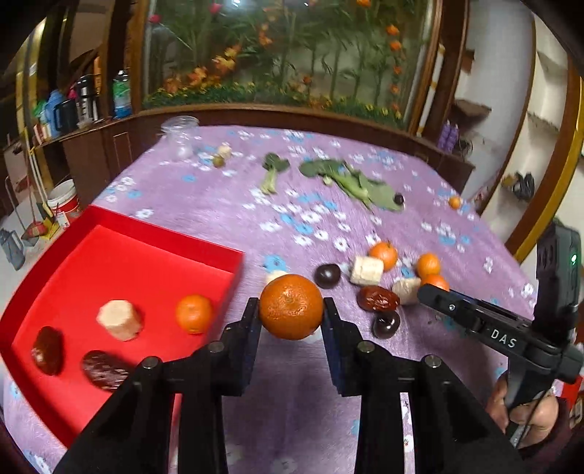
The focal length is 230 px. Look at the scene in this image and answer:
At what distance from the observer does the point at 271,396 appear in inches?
5.64

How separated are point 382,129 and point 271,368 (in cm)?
145.5

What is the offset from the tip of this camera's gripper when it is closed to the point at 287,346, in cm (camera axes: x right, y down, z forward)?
(-0.3, 5.1, 4.6)

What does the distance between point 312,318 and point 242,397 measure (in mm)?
99

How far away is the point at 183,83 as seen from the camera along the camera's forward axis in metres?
0.94

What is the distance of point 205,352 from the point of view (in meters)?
0.07

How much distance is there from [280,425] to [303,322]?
0.327 feet

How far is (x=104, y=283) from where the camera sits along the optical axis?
0.571 feet

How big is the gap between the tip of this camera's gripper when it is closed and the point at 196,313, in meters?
0.08

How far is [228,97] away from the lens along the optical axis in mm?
1056

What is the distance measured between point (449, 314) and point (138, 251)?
1.031 ft

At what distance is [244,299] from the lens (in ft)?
0.68

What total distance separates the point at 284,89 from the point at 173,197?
3.770 ft

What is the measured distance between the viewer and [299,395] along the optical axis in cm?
14.6

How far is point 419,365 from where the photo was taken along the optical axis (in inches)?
2.58

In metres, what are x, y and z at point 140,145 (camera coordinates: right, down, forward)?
(-0.970, -0.645, 1.097)

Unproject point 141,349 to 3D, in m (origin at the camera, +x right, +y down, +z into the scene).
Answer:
(-0.126, 0.088, 0.144)

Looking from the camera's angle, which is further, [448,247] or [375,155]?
[375,155]

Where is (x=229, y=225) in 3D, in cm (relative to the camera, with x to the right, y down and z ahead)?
(-7.8, -2.6, 27.8)

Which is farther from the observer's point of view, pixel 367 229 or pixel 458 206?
pixel 458 206

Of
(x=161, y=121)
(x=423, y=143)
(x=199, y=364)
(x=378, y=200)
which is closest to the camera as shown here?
(x=199, y=364)

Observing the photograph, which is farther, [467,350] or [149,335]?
[467,350]

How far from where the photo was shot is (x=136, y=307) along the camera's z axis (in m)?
0.17

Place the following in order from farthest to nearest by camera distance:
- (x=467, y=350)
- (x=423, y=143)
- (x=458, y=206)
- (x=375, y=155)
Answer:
(x=423, y=143) → (x=375, y=155) → (x=458, y=206) → (x=467, y=350)

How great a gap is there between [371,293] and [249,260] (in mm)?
131

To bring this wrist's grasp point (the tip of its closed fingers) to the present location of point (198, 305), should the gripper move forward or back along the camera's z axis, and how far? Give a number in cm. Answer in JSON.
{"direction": "forward", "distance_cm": 3.1}

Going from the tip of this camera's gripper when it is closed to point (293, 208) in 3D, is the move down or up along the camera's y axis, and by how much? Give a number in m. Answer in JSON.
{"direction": "up", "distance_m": 0.088}
